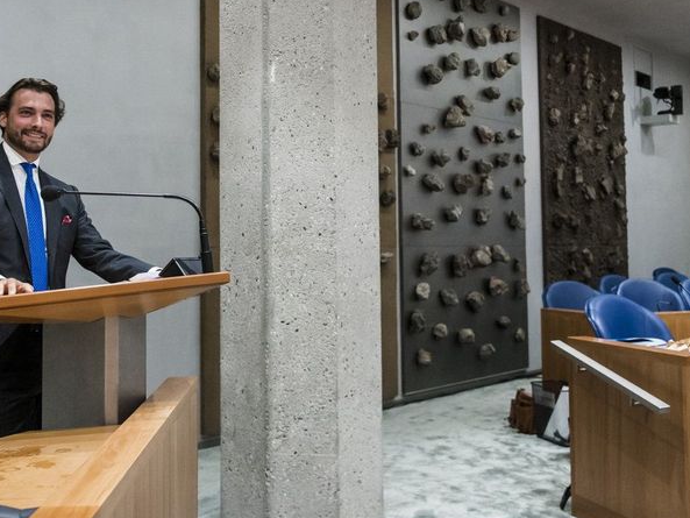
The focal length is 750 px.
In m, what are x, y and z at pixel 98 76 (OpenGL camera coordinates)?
(-1.32, 0.98, -3.92)

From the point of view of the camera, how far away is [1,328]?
185 cm

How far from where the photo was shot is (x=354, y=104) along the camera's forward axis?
2.96 m

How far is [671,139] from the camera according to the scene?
9.44m

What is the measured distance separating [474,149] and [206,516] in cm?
431

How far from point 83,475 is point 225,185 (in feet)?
6.74

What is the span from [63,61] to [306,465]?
2405mm

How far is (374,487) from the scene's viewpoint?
2.98 meters

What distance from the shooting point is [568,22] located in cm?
774

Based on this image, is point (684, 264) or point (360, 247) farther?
point (684, 264)

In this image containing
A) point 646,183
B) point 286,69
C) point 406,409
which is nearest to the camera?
point 286,69

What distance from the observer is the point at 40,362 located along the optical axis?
1.94 metres

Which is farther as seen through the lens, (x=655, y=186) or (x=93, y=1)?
(x=655, y=186)

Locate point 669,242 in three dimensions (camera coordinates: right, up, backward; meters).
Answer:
(3.88, 0.20, -9.30)

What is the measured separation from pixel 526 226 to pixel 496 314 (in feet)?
3.16

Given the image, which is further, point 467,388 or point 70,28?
point 467,388

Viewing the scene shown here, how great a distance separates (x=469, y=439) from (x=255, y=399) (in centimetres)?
206

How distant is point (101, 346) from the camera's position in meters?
1.57

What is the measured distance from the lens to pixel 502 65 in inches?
264

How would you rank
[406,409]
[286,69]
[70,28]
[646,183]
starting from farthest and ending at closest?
[646,183] → [406,409] → [70,28] → [286,69]

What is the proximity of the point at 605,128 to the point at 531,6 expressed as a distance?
166 centimetres

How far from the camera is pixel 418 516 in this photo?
308cm

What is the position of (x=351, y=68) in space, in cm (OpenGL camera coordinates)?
(2, 75, -295)
